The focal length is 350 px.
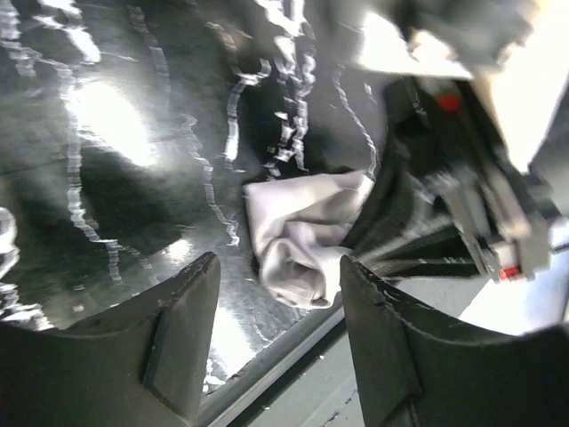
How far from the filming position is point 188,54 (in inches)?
5.66

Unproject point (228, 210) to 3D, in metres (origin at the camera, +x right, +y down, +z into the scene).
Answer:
(-0.029, -0.003, 0.175)

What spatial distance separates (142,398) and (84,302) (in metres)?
0.09

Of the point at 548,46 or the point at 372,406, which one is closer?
the point at 548,46

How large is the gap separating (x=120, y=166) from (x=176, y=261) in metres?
0.05

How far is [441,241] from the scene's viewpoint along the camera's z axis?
0.17 m

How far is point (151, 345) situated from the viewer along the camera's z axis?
0.07 meters

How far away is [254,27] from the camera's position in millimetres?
159

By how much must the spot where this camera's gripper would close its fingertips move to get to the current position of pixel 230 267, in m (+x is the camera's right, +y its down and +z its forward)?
(-0.027, 0.007, 0.035)

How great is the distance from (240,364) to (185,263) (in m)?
0.08

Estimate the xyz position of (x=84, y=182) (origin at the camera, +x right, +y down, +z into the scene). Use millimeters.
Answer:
(-78, -13, 132)

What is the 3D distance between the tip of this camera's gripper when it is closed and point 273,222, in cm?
4.3

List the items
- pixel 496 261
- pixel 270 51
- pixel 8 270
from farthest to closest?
pixel 270 51
pixel 496 261
pixel 8 270

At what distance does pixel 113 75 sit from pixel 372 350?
0.13m

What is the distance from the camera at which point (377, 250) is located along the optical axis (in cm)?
16.8

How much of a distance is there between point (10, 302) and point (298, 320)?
0.498 ft

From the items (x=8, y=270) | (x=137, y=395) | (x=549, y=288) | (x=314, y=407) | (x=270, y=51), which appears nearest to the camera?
(x=137, y=395)

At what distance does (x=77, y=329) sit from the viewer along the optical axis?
2.54 inches

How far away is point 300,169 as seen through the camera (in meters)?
0.20

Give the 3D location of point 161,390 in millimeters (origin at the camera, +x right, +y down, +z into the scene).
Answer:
(-28, 39, 78)

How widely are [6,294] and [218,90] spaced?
0.12 meters

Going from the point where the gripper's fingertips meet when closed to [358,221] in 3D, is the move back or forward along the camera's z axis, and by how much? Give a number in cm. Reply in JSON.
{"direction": "forward", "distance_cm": 3.4}

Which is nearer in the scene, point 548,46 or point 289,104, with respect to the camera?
point 548,46

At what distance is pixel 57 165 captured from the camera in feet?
0.41

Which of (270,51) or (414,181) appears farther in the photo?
(270,51)

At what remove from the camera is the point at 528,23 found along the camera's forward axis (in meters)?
0.07

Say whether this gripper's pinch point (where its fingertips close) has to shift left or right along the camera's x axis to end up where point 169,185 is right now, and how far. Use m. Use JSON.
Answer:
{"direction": "left", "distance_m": 0.049}
